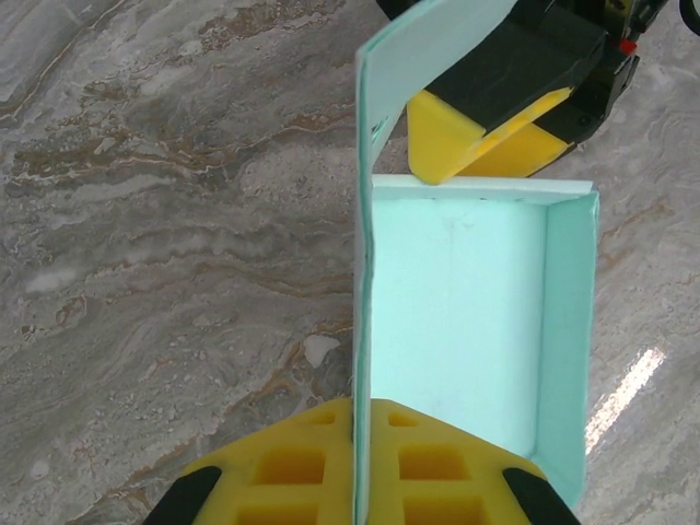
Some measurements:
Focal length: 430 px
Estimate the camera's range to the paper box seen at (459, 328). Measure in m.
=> around 0.210 m
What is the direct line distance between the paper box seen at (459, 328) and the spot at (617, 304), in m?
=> around 0.128 m
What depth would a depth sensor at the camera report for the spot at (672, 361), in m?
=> around 0.260 m
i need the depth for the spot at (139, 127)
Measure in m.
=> around 0.298 m
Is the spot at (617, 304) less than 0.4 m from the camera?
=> yes
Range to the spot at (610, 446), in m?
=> around 0.251 m
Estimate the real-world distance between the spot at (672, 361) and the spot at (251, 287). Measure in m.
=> around 0.265 m
